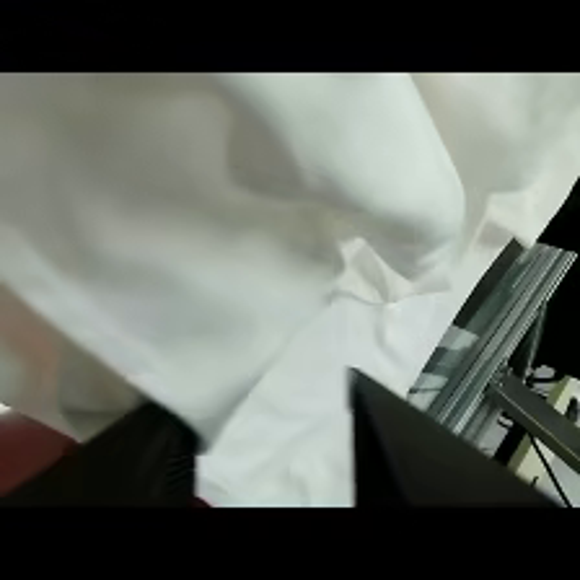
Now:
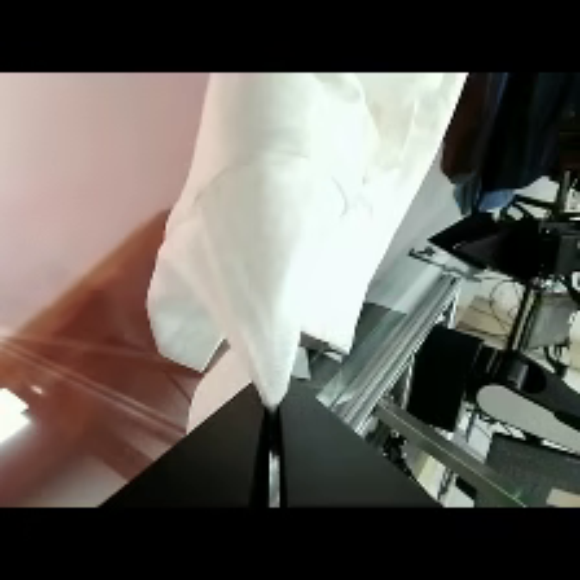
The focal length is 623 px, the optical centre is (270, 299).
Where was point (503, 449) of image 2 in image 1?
out of view
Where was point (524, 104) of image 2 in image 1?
out of view
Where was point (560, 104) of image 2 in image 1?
out of view
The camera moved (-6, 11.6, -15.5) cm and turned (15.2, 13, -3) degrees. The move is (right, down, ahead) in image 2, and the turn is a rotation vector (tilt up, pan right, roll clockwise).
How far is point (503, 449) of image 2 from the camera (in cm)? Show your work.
Same point in image 1: out of view, so can't triangulate
Depth by eye ≈ 180.5 cm
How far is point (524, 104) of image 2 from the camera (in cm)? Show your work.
Same point in image 1: out of view, so can't triangulate
Depth by eye ≈ 84.6 cm
